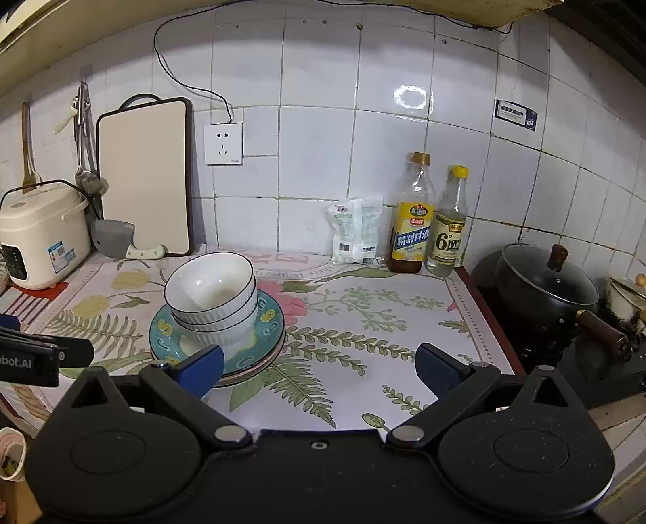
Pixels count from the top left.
depth from camera for pixel 170,122
Roughly is fine. Write numbers in words.
Answer: Five hundred twenty-five millimetres
How much extra depth does pixel 175,333 have over pixel 474,394? Roughly is fine. Write numbers in words.
Answer: Three hundred thirty-eight millimetres
Estimate the real-world distance between pixel 549,350 and pixel 474,394. Roughly is fine. Write numbers in words.
Answer: Six hundred twenty-nine millimetres
In this picture, how far from the camera is pixel 202,127? Roughly is fine. Write numbers in words.
Answer: Five hundred fifty-three millimetres
